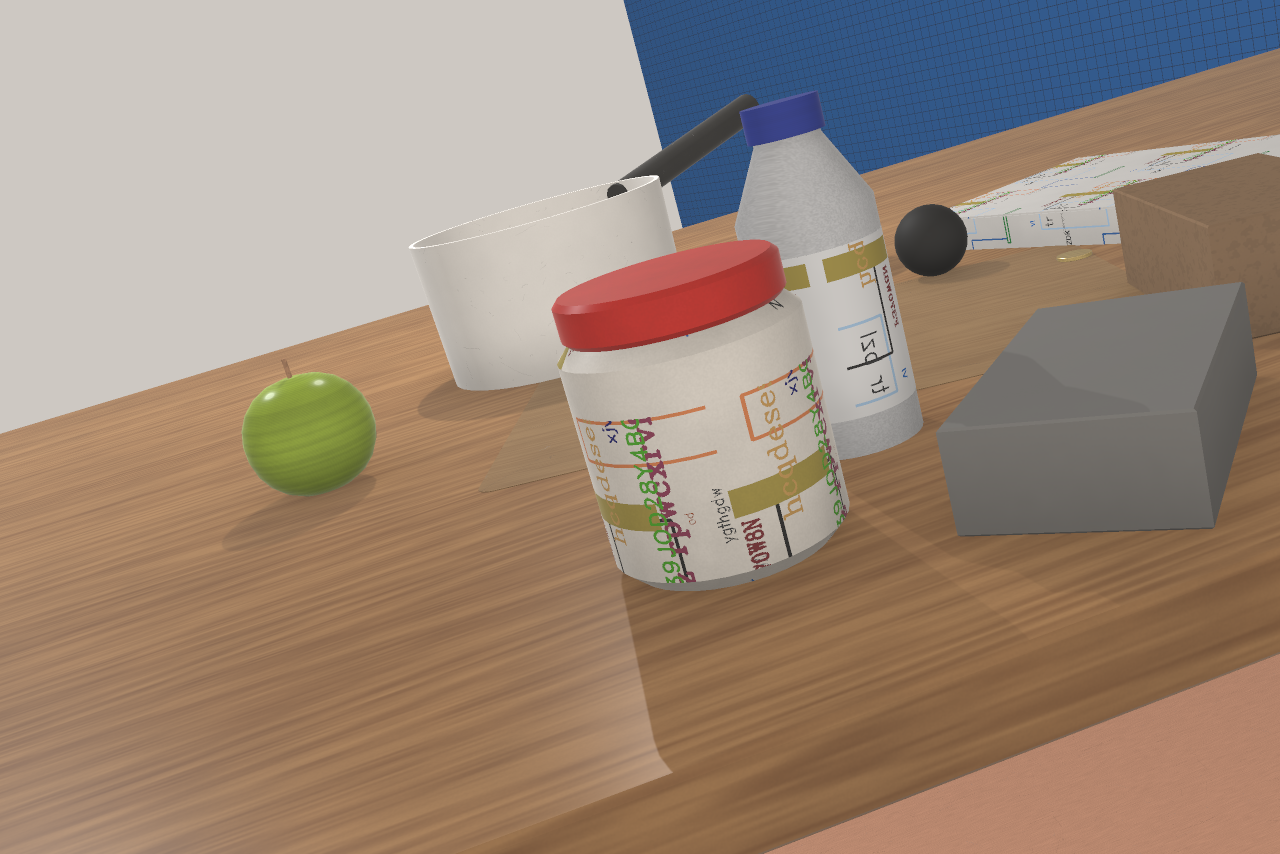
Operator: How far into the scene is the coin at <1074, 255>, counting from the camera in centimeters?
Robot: 68 cm
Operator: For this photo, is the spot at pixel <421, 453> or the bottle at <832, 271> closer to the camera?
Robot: the bottle at <832, 271>
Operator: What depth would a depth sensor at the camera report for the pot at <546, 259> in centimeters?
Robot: 73 cm
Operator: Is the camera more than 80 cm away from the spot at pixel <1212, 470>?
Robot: no
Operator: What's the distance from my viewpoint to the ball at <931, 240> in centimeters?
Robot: 71 cm
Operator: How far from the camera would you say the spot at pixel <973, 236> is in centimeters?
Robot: 78 cm
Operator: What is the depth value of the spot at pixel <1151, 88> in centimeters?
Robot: 138 cm
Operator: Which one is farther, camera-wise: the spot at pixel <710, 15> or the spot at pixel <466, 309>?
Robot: the spot at pixel <710, 15>
